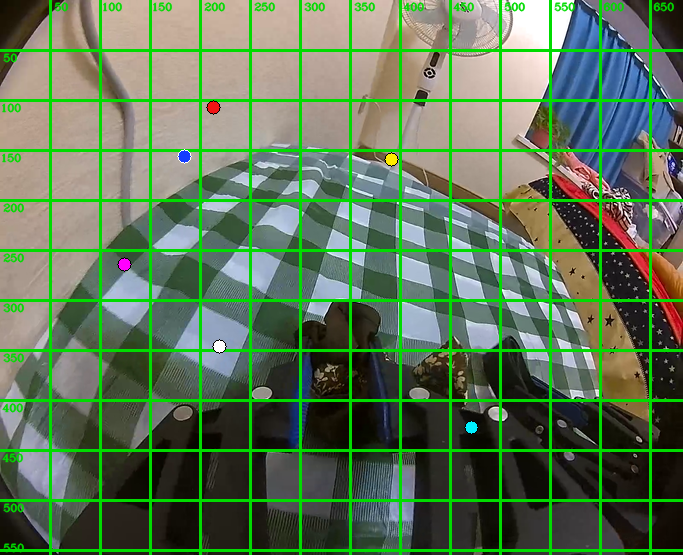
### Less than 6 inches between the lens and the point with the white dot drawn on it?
yes

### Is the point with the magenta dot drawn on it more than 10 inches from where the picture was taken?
no

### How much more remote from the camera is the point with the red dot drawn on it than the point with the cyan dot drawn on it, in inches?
4.8

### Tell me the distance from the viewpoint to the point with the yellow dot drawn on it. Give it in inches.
47.2

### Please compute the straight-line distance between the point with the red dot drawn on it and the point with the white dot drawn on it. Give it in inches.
8.4

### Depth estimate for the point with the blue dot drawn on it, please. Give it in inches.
7.3

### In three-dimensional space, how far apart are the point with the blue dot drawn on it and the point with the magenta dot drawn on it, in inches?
4.6

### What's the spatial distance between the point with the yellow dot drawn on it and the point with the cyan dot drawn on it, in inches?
52.0

